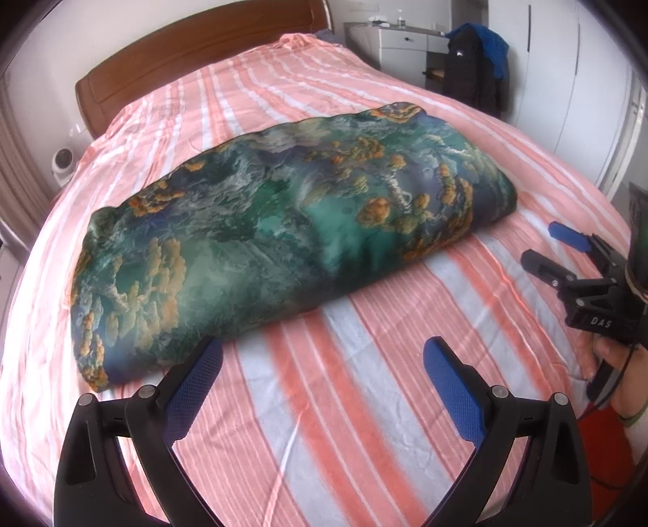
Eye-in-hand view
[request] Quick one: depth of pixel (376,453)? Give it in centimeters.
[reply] about 13.9 centimeters
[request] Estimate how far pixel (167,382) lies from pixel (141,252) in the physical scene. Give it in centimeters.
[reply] about 17.6 centimeters
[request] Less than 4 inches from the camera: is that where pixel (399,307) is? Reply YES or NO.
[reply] NO
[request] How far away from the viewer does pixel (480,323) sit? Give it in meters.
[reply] about 0.190 meters
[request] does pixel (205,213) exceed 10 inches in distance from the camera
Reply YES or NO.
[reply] NO
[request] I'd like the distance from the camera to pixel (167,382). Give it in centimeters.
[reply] about 6.9 centimeters
